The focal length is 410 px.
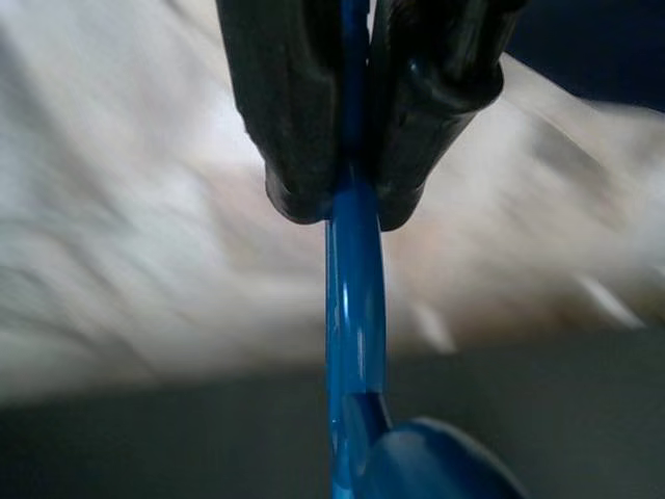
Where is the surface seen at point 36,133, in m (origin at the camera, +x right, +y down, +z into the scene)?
(-0.542, -0.225, 0.755)

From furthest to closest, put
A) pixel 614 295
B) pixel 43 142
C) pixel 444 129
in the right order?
pixel 614 295 → pixel 43 142 → pixel 444 129

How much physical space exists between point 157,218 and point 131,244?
8.5cm

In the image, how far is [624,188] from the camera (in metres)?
0.85

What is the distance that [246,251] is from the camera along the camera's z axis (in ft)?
2.85

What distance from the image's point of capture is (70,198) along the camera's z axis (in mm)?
804

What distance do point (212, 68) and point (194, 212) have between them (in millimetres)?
275

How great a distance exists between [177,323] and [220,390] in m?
0.28

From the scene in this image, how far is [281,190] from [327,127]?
0.066 ft

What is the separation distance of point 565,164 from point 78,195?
0.95 meters

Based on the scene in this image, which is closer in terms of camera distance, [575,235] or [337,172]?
[337,172]

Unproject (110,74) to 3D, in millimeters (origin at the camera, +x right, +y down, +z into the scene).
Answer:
(-368, -302, 683)

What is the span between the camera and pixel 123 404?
0.76m

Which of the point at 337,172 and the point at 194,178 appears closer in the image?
the point at 337,172

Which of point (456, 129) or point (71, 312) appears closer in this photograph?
point (456, 129)

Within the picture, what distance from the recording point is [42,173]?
2.574 ft

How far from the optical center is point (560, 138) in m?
0.79

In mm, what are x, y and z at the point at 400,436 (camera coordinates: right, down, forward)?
(10, 27, 64)

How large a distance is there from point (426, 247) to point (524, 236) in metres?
0.21

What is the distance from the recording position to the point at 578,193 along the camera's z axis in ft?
2.78

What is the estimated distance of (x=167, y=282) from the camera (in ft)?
2.95

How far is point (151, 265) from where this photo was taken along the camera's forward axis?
87.6cm

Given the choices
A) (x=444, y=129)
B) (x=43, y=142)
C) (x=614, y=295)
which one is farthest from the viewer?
(x=614, y=295)
